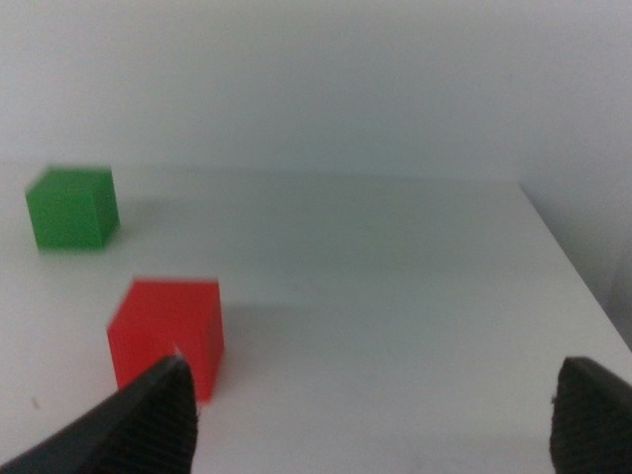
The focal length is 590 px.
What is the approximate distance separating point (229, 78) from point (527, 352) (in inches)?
15.51

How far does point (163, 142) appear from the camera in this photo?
2.096 feet

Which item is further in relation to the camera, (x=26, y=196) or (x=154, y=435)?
(x=26, y=196)

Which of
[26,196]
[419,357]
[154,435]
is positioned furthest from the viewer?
[26,196]

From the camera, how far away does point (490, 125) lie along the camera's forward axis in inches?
24.65

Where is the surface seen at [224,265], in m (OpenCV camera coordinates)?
(-0.075, 0.023, 0.488)

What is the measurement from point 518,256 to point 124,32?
16.78 inches

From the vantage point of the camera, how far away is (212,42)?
0.59 meters

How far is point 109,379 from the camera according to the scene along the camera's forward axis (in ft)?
1.19

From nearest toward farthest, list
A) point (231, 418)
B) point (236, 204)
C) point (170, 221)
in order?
point (231, 418), point (170, 221), point (236, 204)

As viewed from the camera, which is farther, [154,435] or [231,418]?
[231,418]

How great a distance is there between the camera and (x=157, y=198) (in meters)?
0.61

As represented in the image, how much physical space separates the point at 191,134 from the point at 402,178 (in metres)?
0.23

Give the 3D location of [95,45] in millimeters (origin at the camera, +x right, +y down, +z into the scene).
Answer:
(-215, -187, 594)

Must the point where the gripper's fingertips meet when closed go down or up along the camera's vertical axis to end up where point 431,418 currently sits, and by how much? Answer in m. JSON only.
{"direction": "down", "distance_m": 0.069}

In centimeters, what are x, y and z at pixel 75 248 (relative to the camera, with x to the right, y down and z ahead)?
(-19.8, 0.9, 49.9)

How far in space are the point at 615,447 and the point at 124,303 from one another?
0.29m

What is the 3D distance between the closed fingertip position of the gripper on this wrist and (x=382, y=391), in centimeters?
24.2

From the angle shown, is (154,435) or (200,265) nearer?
(154,435)

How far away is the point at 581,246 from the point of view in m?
0.69

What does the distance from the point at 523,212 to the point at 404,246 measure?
5.85 inches

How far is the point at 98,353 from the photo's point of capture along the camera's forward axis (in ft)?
1.26

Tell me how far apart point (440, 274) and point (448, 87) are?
0.23m

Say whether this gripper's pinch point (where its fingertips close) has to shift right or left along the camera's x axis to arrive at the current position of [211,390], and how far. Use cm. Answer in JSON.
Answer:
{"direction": "left", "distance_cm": 7.2}

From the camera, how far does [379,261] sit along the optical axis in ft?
1.63

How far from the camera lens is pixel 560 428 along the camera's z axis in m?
0.11

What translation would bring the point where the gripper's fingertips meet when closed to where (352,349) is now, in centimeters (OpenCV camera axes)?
(1.2, 4.1, 26.9)
